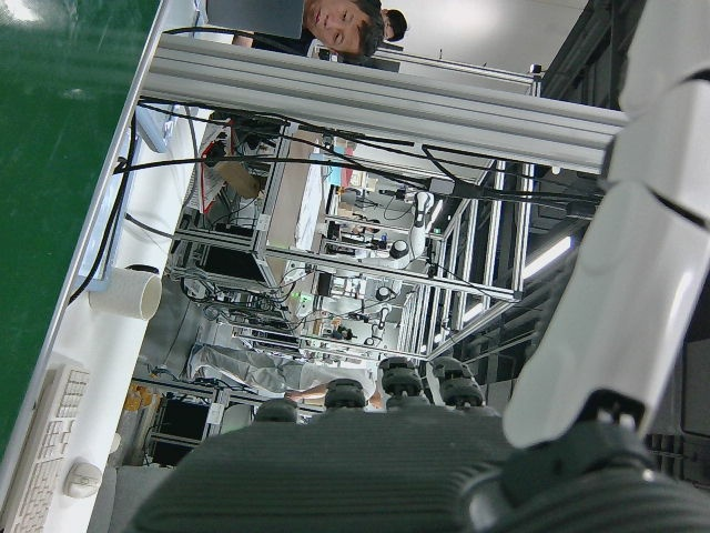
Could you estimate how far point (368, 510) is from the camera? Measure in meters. 0.091m.
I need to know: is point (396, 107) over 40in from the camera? No.
